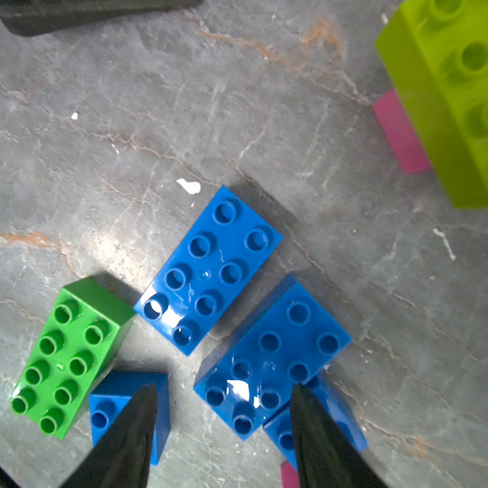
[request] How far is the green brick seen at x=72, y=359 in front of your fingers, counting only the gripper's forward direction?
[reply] 2.4 cm
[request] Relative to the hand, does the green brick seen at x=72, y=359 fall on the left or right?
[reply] left
